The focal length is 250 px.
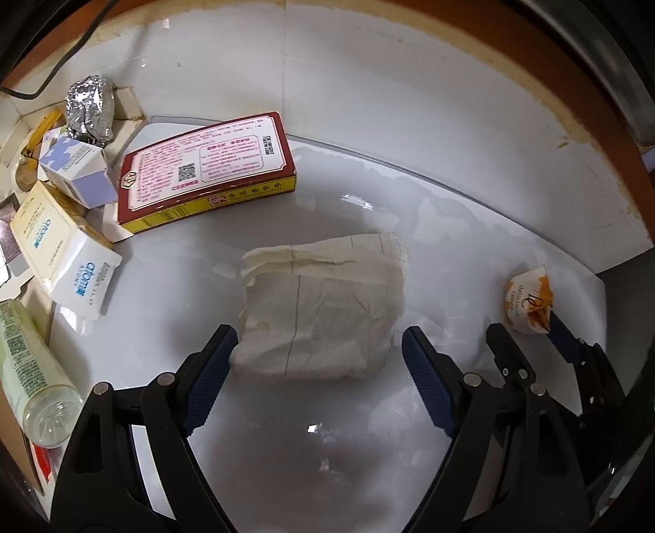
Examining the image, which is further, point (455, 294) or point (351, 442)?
point (455, 294)

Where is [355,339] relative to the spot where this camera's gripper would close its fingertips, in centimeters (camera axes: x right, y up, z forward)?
(1.5, 0.2, -1.9)

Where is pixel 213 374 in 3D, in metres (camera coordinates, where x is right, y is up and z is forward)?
(-0.045, -0.043, 0.089)

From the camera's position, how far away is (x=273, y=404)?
119mm

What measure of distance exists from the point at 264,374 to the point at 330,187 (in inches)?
4.70

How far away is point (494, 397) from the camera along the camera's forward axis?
0.063 meters

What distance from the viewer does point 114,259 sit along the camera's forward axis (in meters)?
0.129

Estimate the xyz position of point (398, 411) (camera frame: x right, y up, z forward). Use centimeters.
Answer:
(4.4, -8.3, 12.5)

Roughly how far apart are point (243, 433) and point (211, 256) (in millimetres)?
103

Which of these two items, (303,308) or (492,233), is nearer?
(303,308)

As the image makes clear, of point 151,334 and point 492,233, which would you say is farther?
point 492,233

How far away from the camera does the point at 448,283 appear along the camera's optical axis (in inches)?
5.91

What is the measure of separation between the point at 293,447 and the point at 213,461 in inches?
1.96

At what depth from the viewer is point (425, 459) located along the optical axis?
0.116 m

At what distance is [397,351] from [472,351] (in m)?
0.056

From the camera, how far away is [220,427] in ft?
0.365

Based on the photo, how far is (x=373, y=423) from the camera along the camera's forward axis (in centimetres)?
12.2

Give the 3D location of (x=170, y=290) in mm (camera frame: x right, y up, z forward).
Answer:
(-90, -13, 130)

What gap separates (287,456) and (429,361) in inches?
3.75

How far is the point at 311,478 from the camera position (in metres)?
0.109

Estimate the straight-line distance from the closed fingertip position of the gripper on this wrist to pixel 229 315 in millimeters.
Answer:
52

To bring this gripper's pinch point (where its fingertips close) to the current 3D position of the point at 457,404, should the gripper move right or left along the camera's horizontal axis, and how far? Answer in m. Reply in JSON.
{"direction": "right", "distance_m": 0.044}

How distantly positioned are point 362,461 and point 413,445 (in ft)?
0.107

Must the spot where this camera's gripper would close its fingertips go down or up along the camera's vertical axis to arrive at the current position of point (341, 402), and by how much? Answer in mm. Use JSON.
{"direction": "down", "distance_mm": 38}

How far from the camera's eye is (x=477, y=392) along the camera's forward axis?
0.066m
